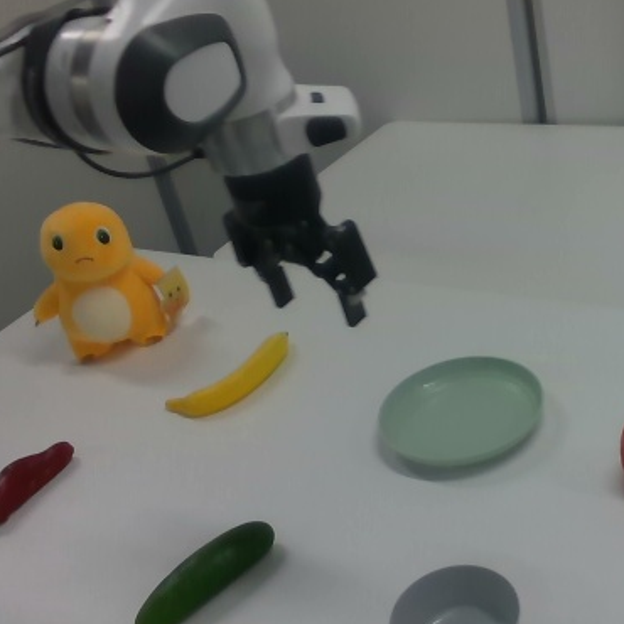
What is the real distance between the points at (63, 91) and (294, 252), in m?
0.237
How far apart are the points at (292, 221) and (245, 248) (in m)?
0.105
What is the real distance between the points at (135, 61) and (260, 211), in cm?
18.8
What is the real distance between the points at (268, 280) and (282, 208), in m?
0.123
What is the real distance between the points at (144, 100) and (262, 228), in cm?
18.6
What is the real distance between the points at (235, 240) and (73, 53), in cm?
26.1
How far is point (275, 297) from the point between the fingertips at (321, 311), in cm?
4.7
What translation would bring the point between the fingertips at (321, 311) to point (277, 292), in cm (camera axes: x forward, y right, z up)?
1.1, -4.3, 1.8
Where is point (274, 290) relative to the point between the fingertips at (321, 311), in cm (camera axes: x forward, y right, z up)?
0.7, -4.5, 1.9
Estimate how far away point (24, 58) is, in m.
0.736
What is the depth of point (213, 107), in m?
0.732
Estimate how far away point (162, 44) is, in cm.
69.9
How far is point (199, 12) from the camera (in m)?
0.731
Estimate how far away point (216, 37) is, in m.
0.727
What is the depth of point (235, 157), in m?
0.813
